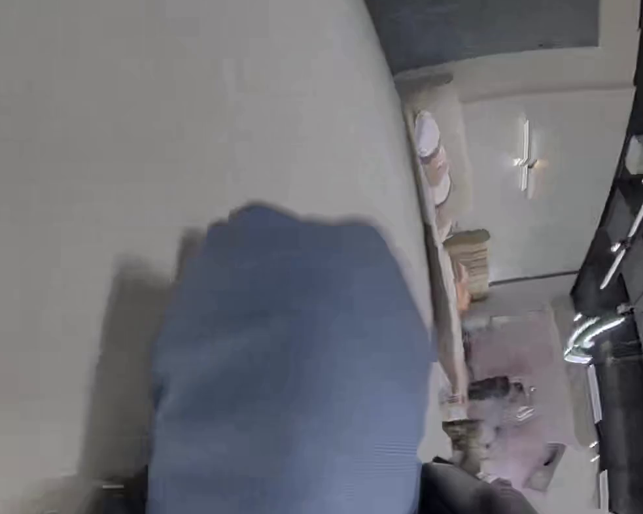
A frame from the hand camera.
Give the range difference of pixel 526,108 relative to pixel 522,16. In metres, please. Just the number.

0.72

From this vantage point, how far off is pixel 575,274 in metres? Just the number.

5.32

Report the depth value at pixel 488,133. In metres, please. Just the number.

3.32

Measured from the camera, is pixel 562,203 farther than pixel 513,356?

no

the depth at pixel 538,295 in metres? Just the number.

6.00

